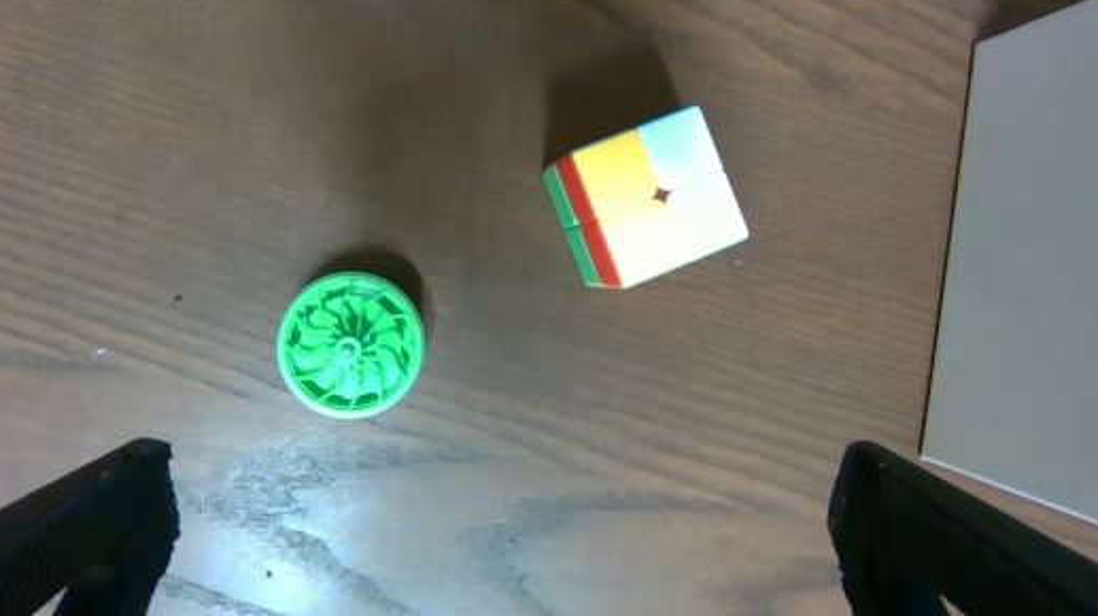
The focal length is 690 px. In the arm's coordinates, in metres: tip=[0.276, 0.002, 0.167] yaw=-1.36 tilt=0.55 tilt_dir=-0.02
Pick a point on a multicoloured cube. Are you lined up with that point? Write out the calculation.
Multicoloured cube: at (642, 194)
Going straight down, the gripper lands at: (425, 355)
Error right in the picture ≈ 0.069 m
Error up in the picture ≈ 0.058 m
Picture right, in the arm's axes = (cos(yaw), sin(yaw)) = (cos(-1.36), sin(-1.36)) = (0.209, -0.978)
Picture up, in the arm's axes = (-sin(yaw), cos(yaw)) = (0.978, 0.209)
Move = error right · picture right + error up · picture up = 0.069 · (0.209, -0.978) + 0.058 · (0.978, 0.209) = (0.071, -0.055) m
Goal = tip + move = (0.276, 0.002) + (0.071, -0.055) = (0.347, -0.053) m
Length of the move = √(0.071² + (-0.055)²) = 0.090 m
Lined up (within 0.02 m)? 0.090 ≥ 0.02, so no
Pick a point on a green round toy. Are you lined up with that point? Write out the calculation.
Green round toy: at (349, 340)
Going straight down, the gripper lands at: (425, 355)
Error right in the picture ≈ -0.028 m
Error up in the picture ≈ 0.008 m
Picture right, in the arm's axes = (cos(yaw), sin(yaw)) = (cos(-1.36), sin(-1.36)) = (0.209, -0.978)
Picture up, in the arm's axes = (-sin(yaw), cos(yaw)) = (0.978, 0.209)
Move = error right · picture right + error up · picture up = -0.028 · (0.209, -0.978) + 0.008 · (0.978, 0.209) = (0.002, 0.029) m
Goal = tip + move = (0.276, 0.002) + (0.002, 0.029) = (0.278, 0.031) m
Length of the move = √(0.002² + 0.029²) = 0.029 m
Lined up (within 0.02 m)? 0.029 ≥ 0.02, so no
